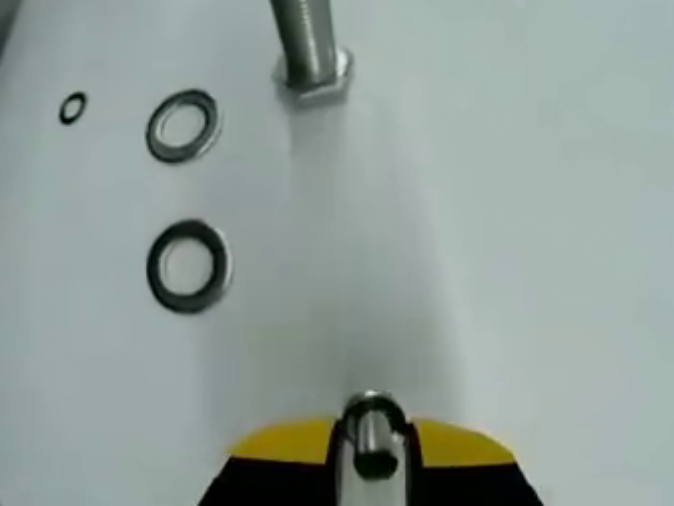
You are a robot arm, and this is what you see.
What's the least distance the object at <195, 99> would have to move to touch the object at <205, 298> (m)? 0.026m
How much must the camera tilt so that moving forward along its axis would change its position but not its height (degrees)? 77 degrees
